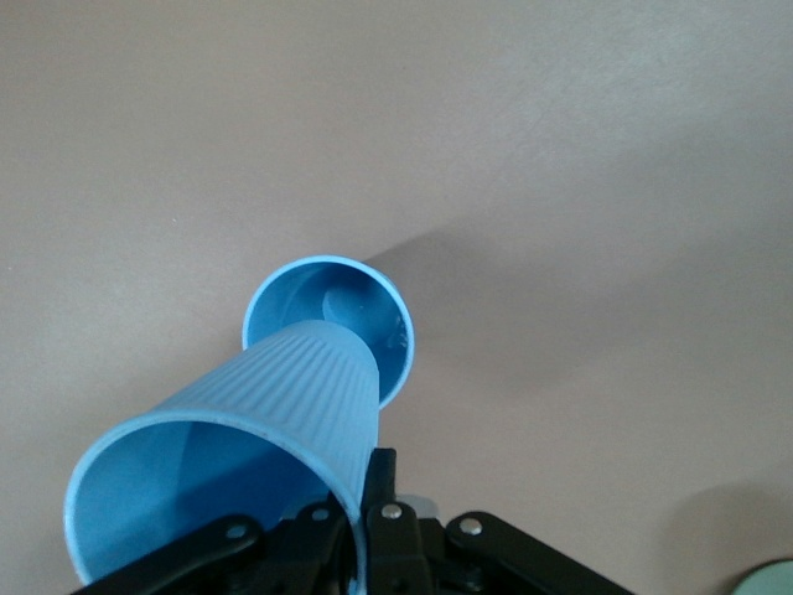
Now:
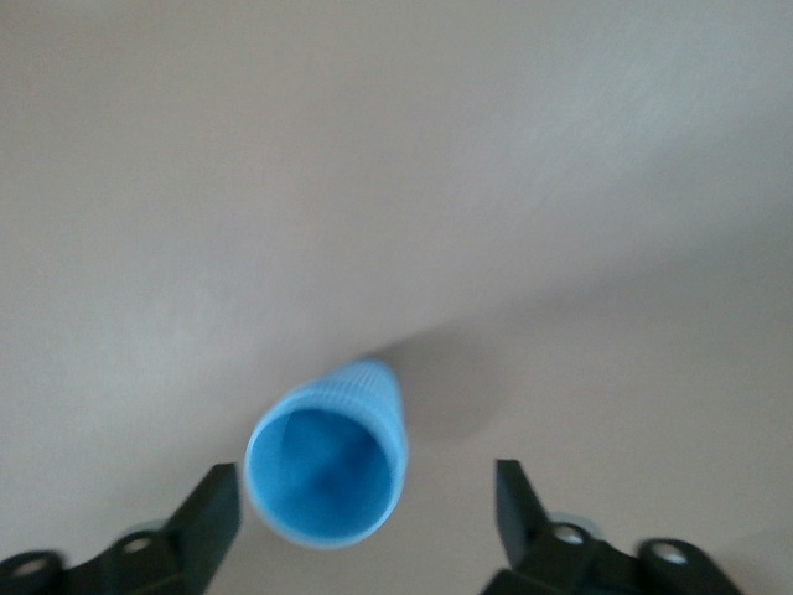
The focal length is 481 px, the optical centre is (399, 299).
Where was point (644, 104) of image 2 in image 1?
out of view
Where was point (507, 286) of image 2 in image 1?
[521, 185]
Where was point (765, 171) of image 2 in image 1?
out of view
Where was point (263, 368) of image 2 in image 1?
[246, 278]
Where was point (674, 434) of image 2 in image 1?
[699, 352]
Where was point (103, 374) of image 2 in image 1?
[65, 286]
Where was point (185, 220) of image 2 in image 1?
[157, 105]
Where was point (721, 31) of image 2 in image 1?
out of view
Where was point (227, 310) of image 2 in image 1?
[205, 211]
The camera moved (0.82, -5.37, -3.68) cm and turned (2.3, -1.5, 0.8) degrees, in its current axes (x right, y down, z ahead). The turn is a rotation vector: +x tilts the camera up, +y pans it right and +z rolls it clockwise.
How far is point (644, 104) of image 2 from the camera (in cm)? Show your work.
In image 1: out of view, so can't triangulate
Depth by eye ~ 32.5 cm
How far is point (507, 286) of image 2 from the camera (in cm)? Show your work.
In image 1: (521, 185)
Lens distortion: small
With the camera's turn undone = (521, 185) rotated by (-2.3, 1.5, -0.8) degrees = (532, 203)
Parallax in y = 203 - 286 = -83 px
Pixels from centre = 203 - 299 = -96 px
Depth = (focal length * move down - pixels from centre * move ahead) / parallax = (481 * (-5.37) - (-96) * (-3.68)) / (-83) = (-2582.97 - 353.28) / (-83) = -2936.25 / (-83) = 35.4 cm
